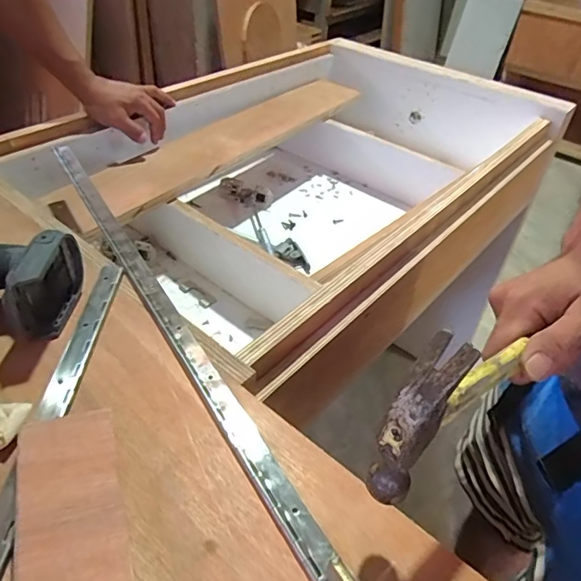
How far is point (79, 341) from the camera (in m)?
0.43
